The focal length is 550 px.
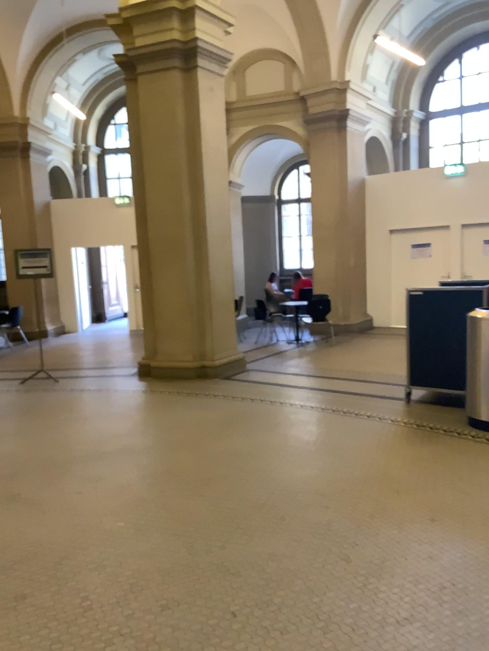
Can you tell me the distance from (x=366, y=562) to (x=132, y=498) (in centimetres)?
159

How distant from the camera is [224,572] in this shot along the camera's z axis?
272 centimetres

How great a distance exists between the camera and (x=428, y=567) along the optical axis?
270cm

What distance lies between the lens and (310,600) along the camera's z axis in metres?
2.48

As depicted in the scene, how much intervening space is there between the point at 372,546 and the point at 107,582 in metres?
1.37

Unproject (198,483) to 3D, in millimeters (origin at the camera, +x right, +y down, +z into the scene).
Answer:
(-310, 1145, 3799)

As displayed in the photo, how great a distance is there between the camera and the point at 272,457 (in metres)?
4.22

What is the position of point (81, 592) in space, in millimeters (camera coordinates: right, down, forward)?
(-772, 1309, 2611)

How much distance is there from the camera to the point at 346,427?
4855 millimetres

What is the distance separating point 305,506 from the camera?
11.1 ft

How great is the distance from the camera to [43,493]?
374 centimetres

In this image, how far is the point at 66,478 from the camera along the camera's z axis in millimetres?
3975

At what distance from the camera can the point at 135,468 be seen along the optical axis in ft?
13.5

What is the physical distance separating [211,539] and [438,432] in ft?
7.90

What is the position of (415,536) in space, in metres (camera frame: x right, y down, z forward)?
(0.94, 1.19, 2.98)
